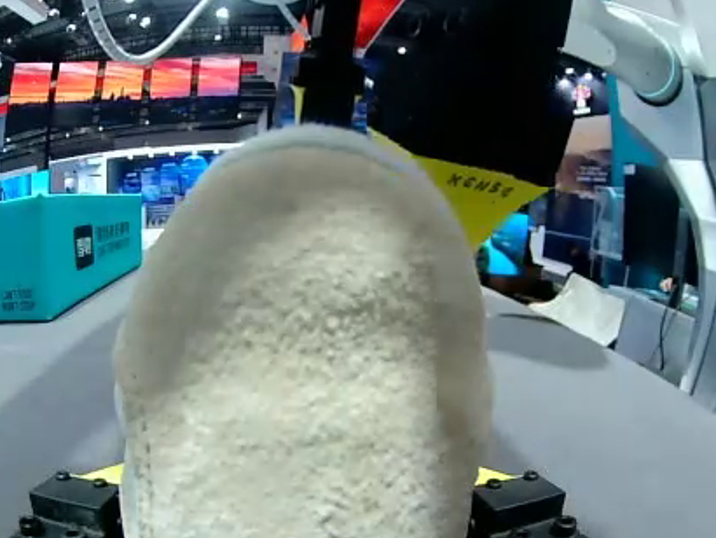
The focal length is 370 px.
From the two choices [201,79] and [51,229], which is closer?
[51,229]

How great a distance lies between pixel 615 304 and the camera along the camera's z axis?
1.602 metres

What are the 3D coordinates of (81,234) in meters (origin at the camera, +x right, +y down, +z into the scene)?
(-0.345, -0.058, 0.372)

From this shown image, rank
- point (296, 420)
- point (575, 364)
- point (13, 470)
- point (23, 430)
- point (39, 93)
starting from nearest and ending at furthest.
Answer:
1. point (296, 420)
2. point (13, 470)
3. point (23, 430)
4. point (575, 364)
5. point (39, 93)

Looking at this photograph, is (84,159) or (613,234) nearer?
(613,234)

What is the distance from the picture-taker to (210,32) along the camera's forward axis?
4.598 m

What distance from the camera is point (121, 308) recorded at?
1.194 ft

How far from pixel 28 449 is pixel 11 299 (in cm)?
27.1

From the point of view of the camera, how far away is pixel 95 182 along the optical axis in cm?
442.6

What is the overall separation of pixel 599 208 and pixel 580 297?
0.747 metres

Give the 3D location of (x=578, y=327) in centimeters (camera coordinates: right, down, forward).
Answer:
(125.1, 27.4, 179.6)

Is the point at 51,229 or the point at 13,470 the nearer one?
the point at 13,470

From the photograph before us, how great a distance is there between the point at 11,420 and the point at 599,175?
5.100m

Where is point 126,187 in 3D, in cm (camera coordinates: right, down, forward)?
(-336.5, -134.4, 465.5)

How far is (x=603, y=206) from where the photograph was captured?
2.064 meters

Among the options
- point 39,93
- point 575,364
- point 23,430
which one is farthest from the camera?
point 39,93

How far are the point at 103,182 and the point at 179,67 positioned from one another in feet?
6.861

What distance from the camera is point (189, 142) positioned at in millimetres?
4847

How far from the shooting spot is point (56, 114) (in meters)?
3.871

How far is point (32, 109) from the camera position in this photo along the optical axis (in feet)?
11.913

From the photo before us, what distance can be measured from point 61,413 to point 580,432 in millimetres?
319

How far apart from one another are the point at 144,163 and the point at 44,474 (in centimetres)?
574.2

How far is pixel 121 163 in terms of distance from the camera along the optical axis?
4.551 m
